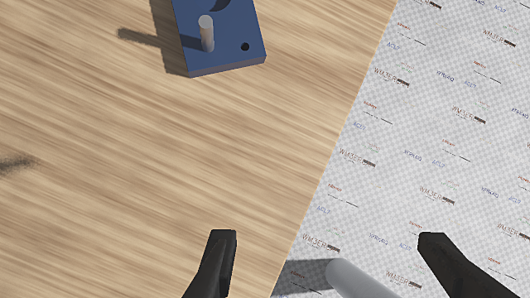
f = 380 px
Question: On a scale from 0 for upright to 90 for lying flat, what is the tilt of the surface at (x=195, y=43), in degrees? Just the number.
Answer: 90

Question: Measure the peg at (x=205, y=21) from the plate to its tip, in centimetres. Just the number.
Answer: 5.8

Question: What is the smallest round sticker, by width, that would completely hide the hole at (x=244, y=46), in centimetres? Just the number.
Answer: 0.8

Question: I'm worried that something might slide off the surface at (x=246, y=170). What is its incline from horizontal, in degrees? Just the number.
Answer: 0

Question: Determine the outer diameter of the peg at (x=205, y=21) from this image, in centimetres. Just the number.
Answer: 1.1

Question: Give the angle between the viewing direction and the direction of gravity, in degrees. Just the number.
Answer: 7

